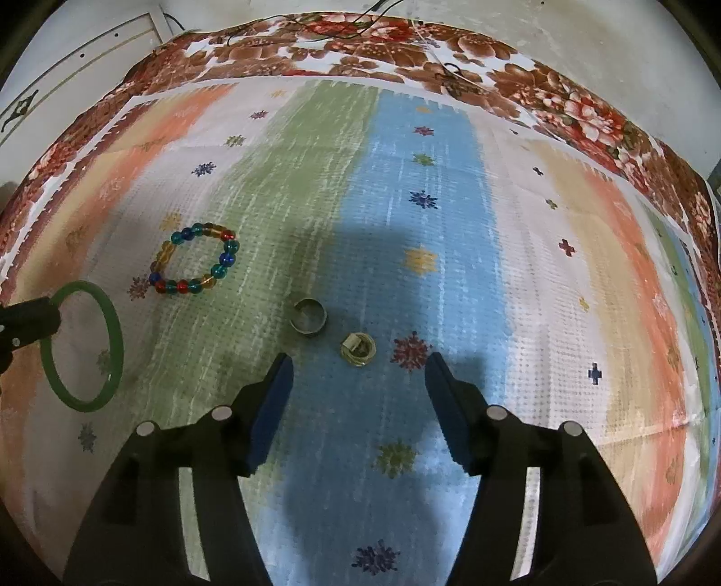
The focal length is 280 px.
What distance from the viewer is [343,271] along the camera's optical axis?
0.548ft

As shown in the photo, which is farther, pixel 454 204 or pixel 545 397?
pixel 454 204

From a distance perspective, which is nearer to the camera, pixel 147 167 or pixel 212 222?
pixel 212 222

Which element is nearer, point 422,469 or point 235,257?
point 422,469

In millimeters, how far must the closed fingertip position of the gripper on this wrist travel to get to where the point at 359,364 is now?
11

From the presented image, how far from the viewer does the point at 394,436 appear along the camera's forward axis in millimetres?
123

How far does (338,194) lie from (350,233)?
0.130 feet

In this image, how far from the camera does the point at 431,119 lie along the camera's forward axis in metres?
0.277

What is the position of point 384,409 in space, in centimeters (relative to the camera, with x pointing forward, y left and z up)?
(13.0, -1.2, -5.9)

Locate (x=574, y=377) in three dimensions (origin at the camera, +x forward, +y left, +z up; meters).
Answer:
(0.140, -0.145, -0.059)

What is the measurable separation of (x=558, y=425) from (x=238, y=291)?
21.6 centimetres

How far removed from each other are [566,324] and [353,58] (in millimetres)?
534

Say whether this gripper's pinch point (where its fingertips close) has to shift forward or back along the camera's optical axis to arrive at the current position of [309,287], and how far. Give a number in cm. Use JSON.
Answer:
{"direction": "forward", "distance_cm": 3.2}

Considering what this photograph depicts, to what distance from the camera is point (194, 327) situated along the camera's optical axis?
14.2 cm

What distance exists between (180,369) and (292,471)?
3.30 inches

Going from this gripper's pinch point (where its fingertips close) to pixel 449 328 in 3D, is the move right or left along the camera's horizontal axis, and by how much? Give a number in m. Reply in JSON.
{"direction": "right", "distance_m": 0.050}

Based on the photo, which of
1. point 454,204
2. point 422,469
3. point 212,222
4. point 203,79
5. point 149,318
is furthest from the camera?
point 203,79

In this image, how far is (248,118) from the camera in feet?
0.833

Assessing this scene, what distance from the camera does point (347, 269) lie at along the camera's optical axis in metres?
0.168

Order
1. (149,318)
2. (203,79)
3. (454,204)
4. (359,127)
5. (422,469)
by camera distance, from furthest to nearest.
1. (203,79)
2. (359,127)
3. (454,204)
4. (149,318)
5. (422,469)

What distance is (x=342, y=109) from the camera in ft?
0.882

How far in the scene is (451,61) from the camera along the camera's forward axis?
407mm

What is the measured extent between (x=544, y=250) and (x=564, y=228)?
57 millimetres

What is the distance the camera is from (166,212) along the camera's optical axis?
18.1cm

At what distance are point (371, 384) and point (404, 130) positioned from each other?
25.2cm

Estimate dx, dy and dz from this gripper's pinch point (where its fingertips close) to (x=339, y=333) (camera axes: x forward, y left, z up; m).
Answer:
(0.019, 0.013, 0.013)

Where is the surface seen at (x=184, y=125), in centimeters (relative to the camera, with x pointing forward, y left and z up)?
(25.0, 22.3, 20.9)
